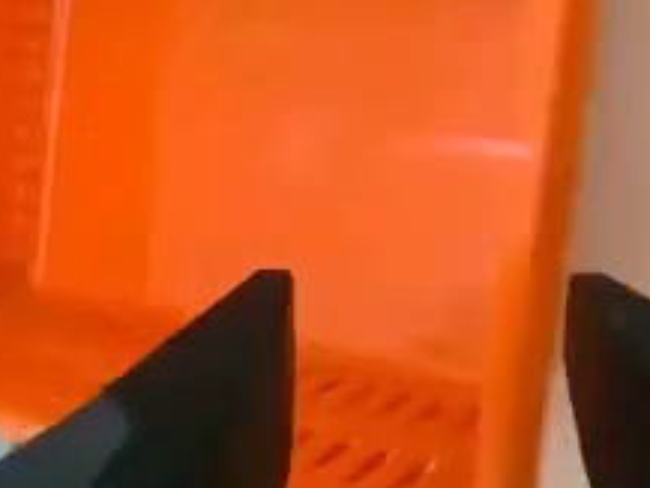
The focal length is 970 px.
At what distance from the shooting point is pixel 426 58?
8.33 inches

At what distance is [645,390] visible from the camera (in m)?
0.086

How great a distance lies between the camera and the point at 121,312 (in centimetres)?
24.9

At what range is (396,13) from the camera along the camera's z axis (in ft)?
0.702

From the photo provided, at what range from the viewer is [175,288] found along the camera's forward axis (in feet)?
0.812

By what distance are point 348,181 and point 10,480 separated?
0.163m

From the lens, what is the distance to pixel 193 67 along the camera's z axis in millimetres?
242

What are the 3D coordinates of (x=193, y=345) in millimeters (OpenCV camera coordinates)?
(-12, 9, 87)

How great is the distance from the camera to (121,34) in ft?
0.824

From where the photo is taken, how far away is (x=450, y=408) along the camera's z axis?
203 millimetres

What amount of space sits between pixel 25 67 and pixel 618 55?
0.155 m

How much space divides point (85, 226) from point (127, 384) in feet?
0.612

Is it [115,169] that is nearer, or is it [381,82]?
[381,82]

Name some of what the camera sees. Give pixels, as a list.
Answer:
- orange-red basket (190,88)

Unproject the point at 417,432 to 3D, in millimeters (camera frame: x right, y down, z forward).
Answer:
(18, 37, 195)

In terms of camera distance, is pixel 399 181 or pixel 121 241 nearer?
pixel 399 181

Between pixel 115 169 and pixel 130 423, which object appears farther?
pixel 115 169

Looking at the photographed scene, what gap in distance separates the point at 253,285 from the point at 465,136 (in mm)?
115
